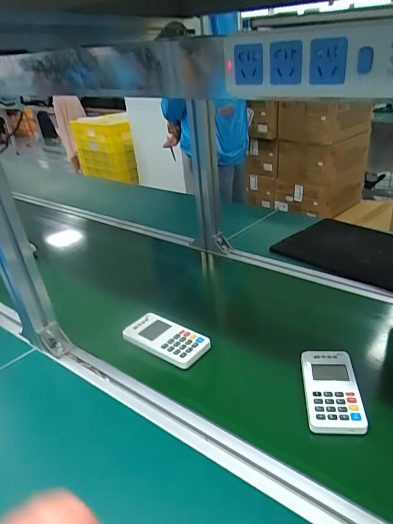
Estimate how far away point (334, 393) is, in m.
0.521
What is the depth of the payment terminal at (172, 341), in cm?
63.0
